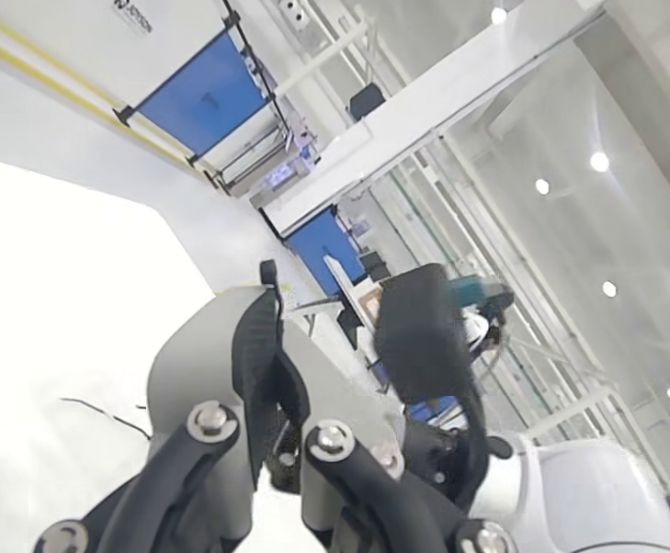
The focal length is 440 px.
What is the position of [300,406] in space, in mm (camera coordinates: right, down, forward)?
(-7, 30, 98)

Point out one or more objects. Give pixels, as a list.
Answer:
- thin dark strand (101,414)

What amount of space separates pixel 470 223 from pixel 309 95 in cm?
261.9

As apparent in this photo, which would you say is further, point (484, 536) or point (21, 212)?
point (21, 212)

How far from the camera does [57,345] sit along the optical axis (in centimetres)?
34.0

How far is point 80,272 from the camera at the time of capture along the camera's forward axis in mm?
438

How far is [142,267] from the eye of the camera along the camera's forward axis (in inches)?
23.27

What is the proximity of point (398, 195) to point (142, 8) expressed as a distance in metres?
4.246

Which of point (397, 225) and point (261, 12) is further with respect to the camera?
point (397, 225)

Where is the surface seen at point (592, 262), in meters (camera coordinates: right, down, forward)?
(2.963, -0.148, 5.498)

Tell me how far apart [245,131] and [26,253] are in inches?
170.85

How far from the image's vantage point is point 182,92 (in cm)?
336.6

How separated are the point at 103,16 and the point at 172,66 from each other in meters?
0.671

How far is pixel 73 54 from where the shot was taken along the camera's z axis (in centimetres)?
248.0

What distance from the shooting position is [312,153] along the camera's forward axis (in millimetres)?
5461

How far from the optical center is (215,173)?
470.8cm

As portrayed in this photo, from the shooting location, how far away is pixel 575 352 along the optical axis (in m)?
5.871

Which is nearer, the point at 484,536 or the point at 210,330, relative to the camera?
the point at 484,536
